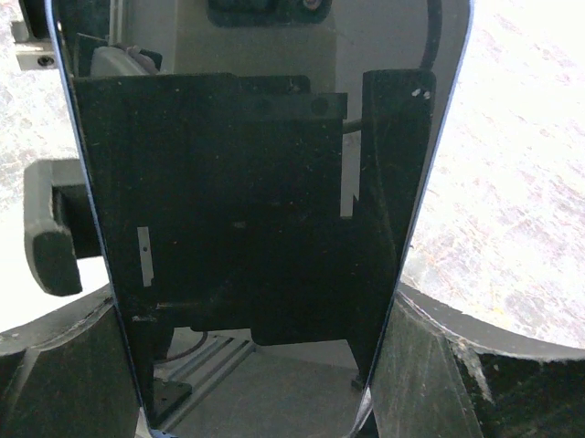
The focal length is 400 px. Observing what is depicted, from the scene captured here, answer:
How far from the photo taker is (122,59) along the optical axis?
0.07 metres

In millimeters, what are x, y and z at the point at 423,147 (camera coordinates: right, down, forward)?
(26, -14, 82)

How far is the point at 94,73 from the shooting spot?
0.07 meters

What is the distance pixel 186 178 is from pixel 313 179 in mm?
26

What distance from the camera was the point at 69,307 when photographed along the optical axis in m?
0.09

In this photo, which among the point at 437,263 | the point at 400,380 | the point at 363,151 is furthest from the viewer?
the point at 437,263

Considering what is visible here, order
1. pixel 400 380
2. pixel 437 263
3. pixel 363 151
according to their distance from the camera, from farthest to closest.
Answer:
pixel 437 263 → pixel 400 380 → pixel 363 151

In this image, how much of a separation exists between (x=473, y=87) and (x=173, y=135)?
477 millimetres

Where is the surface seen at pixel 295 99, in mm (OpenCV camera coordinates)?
(0, -22, 73)

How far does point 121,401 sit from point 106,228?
52mm

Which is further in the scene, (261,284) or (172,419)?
(172,419)

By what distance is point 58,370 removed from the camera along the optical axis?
0.229ft

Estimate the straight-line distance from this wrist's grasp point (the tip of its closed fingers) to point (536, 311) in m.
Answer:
0.31

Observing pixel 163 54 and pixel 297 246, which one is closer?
pixel 163 54

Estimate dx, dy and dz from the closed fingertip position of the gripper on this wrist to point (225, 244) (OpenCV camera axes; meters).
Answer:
(-0.001, -0.012, -0.063)

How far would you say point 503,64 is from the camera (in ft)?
1.62

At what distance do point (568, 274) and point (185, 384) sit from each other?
38.7 centimetres

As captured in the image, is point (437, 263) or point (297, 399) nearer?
point (297, 399)

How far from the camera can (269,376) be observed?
11.1cm

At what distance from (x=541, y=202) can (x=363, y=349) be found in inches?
14.88

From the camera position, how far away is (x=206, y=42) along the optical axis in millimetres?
66

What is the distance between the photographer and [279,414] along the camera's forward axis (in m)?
0.12

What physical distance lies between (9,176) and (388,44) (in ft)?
1.24

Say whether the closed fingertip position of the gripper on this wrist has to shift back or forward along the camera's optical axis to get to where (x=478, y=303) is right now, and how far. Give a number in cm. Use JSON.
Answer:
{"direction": "forward", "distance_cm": 20.1}

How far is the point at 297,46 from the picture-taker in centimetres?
6.9

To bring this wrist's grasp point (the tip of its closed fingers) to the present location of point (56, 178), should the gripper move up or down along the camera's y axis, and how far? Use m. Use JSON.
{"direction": "up", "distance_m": 0.026}

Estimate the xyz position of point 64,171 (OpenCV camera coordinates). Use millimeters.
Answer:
(-50, -11, 83)
